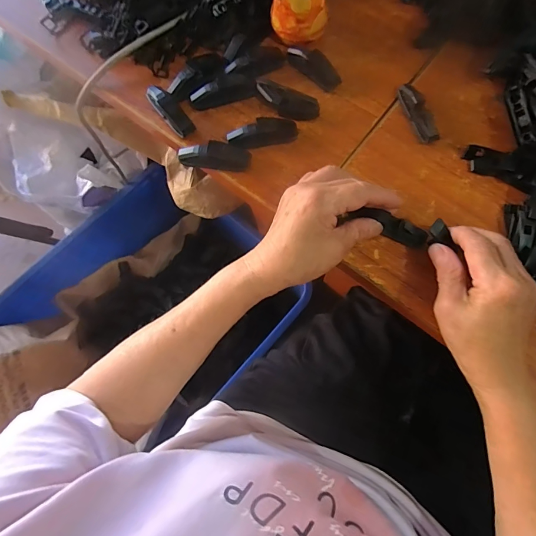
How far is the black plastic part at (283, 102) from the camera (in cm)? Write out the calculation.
Endpoints: (256, 90), (319, 114)
Actual size ≈ 7.3 cm
Size in the image = √((319 - 256)² + (114 - 90)²) = 67 px
Focal length ≈ 360 px
Depth = focal length · actual size / size in the image = 360 · 7.3 / 67 = 39.2 cm
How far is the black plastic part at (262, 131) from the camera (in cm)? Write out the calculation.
Endpoints: (226, 138), (297, 126)
Actual size ≈ 7.6 cm
Size in the image = √((297 - 226)² + (138 - 126)²) = 72 px
Depth = focal length · actual size / size in the image = 360 · 7.6 / 72 = 38.0 cm
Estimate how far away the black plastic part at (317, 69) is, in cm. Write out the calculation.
Endpoints: (289, 47), (339, 84)
Actual size ≈ 7.1 cm
Size in the image = √((339 - 289)² + (84 - 47)²) = 62 px
Depth = focal length · actual size / size in the image = 360 · 7.1 / 62 = 41.2 cm
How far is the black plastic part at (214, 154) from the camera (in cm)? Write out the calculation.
Endpoints: (178, 150), (250, 159)
Actual size ≈ 7.5 cm
Size in the image = √((250 - 178)² + (159 - 150)²) = 73 px
Depth = focal length · actual size / size in the image = 360 · 7.5 / 73 = 37.0 cm
